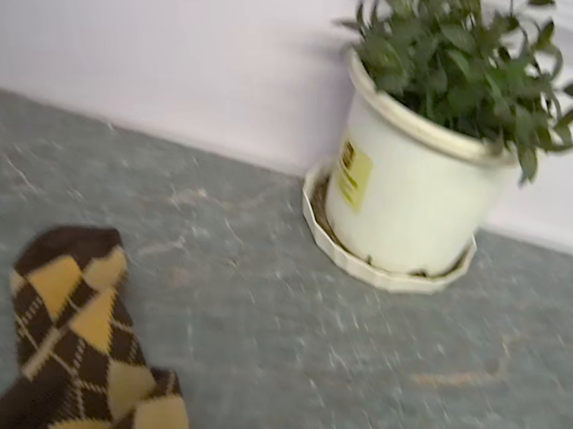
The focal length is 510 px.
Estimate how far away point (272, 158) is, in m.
0.542
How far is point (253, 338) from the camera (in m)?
0.358
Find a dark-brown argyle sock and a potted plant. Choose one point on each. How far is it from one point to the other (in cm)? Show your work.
Dark-brown argyle sock: pixel (93, 411), depth ~ 28.0 cm
Potted plant: pixel (462, 108), depth ~ 33.6 cm
Gap across the image ~ 27.5 cm
Depth gap = 33.6 - 28.0 = 5.6 cm
Straight-line distance = sqrt(gap across the image**2 + depth gap**2) = sqrt(27.5**2 + 5.6**2) = 28.1 cm
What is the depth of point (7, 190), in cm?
39.9
